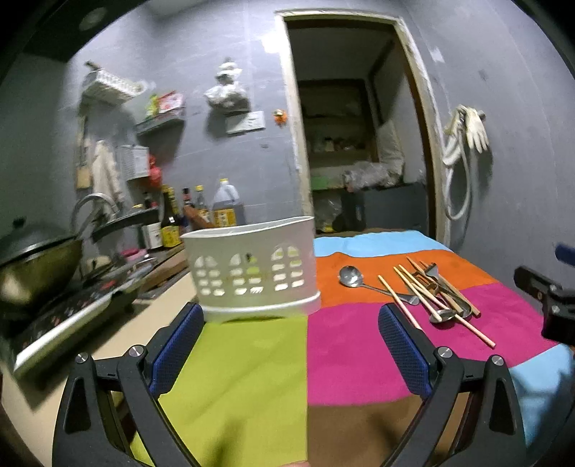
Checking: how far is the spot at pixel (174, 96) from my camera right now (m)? ~0.790 metres
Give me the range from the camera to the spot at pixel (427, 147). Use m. ~0.921 metres
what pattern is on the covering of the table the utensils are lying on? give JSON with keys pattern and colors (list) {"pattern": "color blocks", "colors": ["lime green", "magenta", "orange", "light blue"]}
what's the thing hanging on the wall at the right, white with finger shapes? a glove
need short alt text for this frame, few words Kitchen utensils on a colourful tabletop
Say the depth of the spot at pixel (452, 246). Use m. ~0.940 metres
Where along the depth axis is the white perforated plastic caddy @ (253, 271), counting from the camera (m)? ~0.274 metres
